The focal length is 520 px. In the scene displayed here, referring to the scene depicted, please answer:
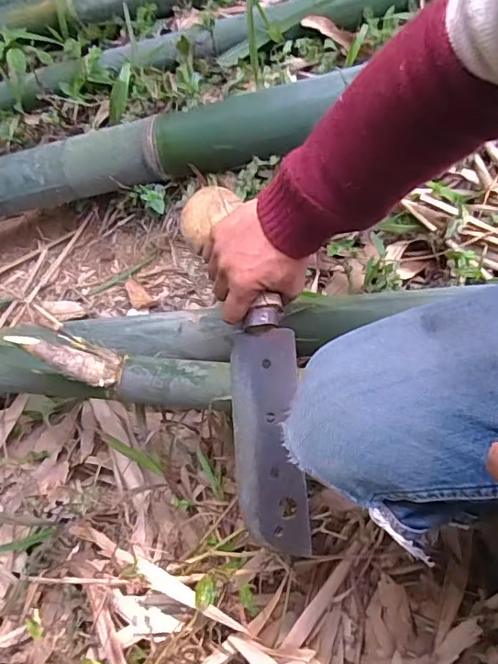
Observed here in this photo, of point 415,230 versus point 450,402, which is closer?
point 450,402

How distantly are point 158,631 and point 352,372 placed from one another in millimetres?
340

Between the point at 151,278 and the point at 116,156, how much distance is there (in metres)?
0.181

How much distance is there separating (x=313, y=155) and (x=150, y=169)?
0.443m

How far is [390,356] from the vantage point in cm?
33.7

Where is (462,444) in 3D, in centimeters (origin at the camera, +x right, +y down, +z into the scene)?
(13.2, 6.9, 31.2)

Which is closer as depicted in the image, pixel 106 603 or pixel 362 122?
pixel 362 122

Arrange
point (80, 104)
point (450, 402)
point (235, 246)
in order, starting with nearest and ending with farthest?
point (450, 402) → point (235, 246) → point (80, 104)

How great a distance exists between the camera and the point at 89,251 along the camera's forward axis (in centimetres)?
91.1

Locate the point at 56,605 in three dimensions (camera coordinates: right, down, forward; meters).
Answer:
(-0.202, 0.288, 0.536)

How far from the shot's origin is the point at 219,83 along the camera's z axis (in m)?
0.898

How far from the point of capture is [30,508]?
1.980ft

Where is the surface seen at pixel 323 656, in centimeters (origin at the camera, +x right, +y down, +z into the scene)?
(7.7, 33.7, 51.3)

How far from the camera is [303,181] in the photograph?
17.25 inches

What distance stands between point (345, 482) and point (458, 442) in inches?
3.03

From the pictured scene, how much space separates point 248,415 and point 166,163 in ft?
1.479

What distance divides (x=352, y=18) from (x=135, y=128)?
373 millimetres

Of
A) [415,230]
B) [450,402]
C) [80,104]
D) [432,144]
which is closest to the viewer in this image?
[450,402]

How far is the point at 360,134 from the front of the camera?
0.382m

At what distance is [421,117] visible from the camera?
345mm

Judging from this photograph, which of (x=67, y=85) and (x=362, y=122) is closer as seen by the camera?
(x=362, y=122)

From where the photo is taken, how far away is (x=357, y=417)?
1.075ft

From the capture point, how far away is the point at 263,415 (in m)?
0.500
